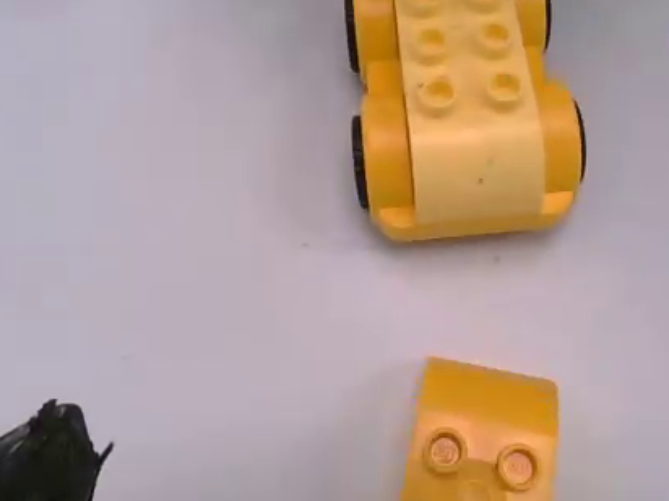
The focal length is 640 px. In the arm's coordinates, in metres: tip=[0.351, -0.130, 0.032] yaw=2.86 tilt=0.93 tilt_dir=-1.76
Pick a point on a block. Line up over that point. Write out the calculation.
Block: at (474, 490)
Going straight down, the gripper lands at: (422, 468)
Gap right in the picture ≈ 0.011 m
Gap up in the picture ≈ -0.005 m
Picture right, in the arm's axes = (cos(yaw), sin(yaw)) = (cos(2.86), sin(2.86)) = (-0.961, 0.278)
Picture up, in the arm's axes = (-sin(yaw), cos(yaw)) = (-0.278, -0.961)
Move = gap right × picture right + gap up × picture up = 0.011 × (-0.961, 0.278) + (-0.005) × (-0.278, -0.961) = (-0.009, 0.008) m
New position = tip + move = (0.351, -0.130) + (-0.009, 0.008) = (0.342, -0.122) m
Length of the move = √((-0.009)² + 0.008²) = 0.012 m
Lined up already (within 0.02 m)? 0.012 < 0.02, so yes
